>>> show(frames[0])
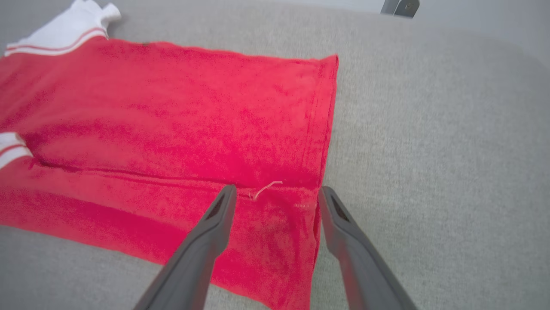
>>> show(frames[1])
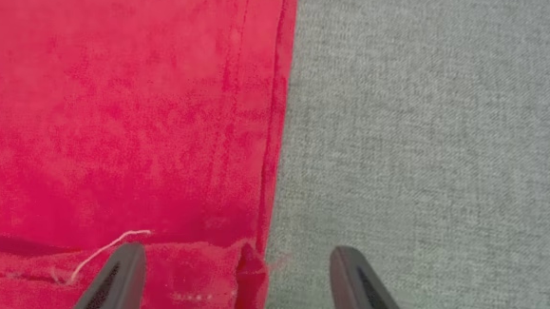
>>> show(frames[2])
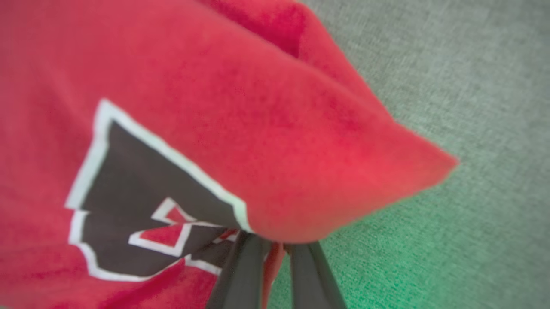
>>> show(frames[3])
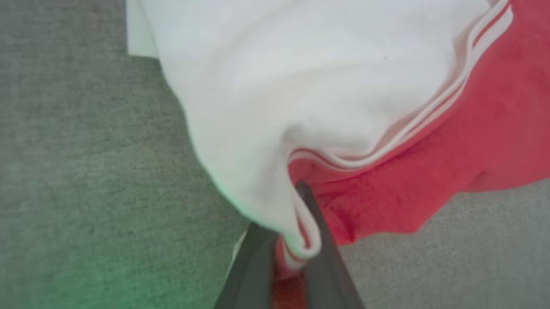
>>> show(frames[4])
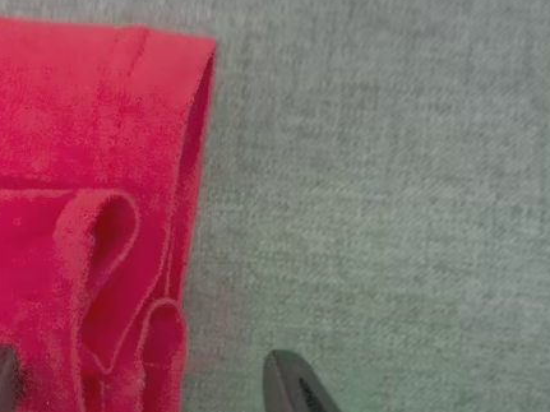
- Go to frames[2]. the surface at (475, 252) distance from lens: 0.069m
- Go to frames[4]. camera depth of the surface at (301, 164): 0.132m
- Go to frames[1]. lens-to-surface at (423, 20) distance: 0.196m
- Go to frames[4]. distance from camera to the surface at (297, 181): 0.131m
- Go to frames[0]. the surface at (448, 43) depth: 0.266m
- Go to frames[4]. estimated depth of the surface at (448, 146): 0.138m
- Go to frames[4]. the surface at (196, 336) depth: 0.122m
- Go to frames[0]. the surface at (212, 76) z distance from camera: 0.235m
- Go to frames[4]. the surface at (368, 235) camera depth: 0.131m
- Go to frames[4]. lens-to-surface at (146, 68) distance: 0.115m
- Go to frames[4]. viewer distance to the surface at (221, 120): 0.131m
